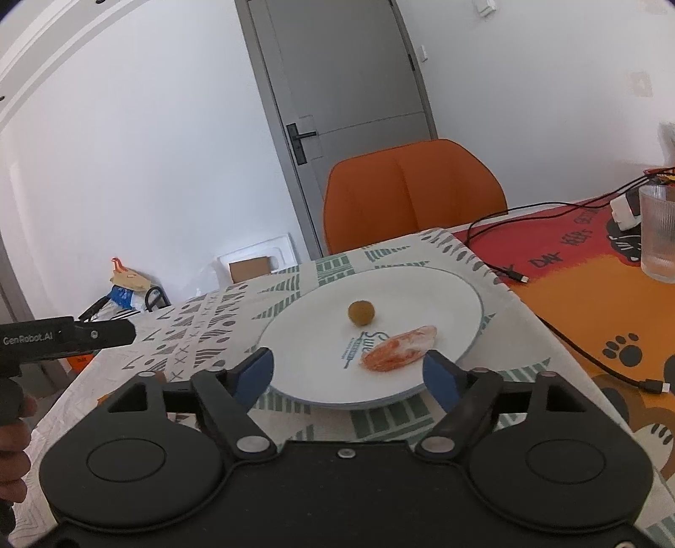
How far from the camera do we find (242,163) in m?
1.586

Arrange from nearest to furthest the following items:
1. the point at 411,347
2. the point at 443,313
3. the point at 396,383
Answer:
1. the point at 396,383
2. the point at 411,347
3. the point at 443,313

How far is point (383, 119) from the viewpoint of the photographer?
1.560 metres

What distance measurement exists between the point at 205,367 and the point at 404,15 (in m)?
1.900

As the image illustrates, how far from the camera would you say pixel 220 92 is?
1420 mm

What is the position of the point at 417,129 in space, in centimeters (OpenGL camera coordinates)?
(39.1, 83.2, -158.7)

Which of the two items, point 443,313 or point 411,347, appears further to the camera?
point 443,313

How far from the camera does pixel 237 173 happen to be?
5.264 ft

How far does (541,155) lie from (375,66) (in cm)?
109.7

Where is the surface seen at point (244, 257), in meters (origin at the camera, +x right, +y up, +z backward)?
(-0.590, 0.125, -1.761)

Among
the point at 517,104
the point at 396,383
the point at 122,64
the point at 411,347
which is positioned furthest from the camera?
the point at 122,64

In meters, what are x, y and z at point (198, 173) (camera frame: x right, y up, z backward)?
(-0.843, 0.599, -1.577)

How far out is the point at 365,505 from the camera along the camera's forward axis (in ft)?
0.135

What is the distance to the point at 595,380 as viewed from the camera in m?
0.174

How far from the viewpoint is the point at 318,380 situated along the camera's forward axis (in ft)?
0.873

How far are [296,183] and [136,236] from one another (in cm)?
108.1

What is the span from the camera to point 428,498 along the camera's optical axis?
42 millimetres

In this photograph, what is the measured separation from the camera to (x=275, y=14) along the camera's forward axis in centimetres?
126.7

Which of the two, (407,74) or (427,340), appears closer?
(427,340)

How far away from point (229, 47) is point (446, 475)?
6.435ft

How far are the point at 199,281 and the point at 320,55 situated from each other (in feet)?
4.684

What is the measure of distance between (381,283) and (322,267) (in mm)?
196

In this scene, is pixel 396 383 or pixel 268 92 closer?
pixel 396 383
